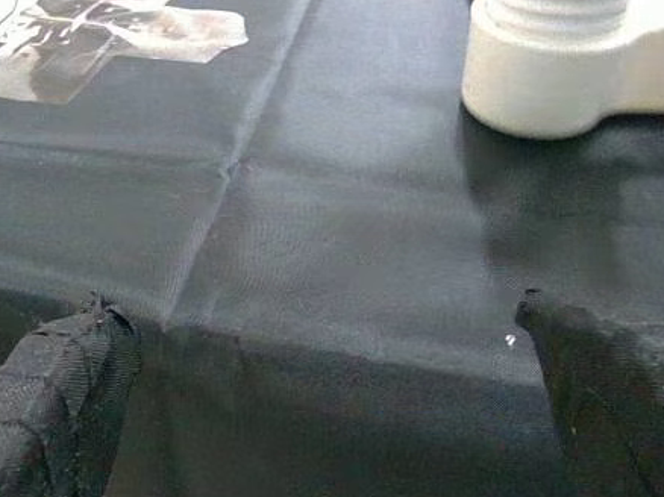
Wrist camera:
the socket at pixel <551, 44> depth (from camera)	0.236 metres
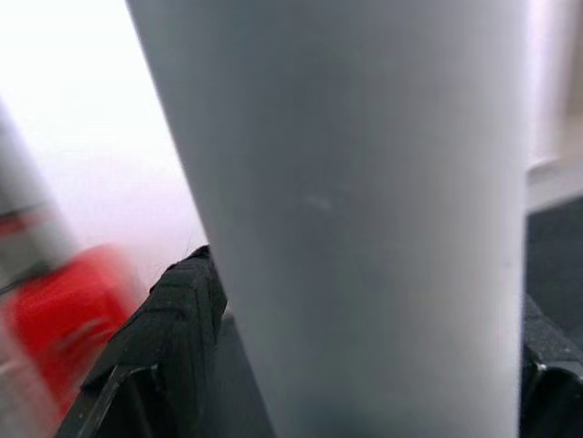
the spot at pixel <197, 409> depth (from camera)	0.073 metres
